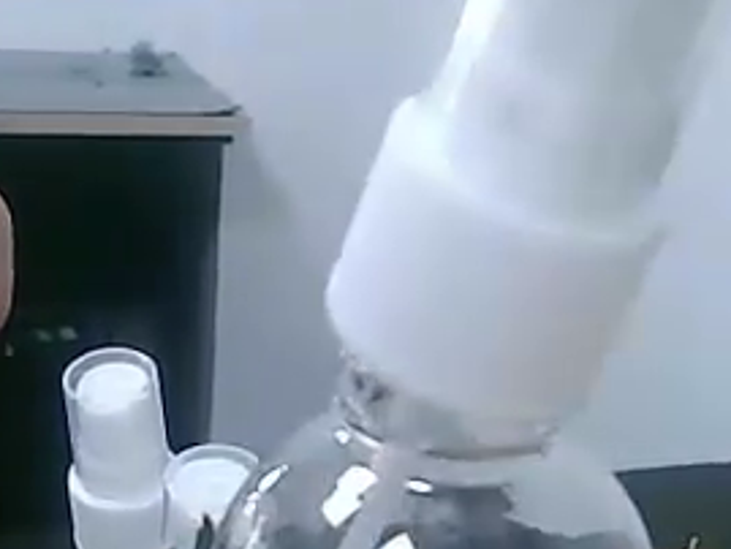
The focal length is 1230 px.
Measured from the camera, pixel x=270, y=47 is 170 cm away.
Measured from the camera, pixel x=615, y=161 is 9 cm away.
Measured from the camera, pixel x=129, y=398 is 22 cm away.
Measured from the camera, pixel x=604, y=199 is 9 cm away.
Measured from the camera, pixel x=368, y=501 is 10 cm away.
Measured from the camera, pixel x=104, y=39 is 188 cm away.
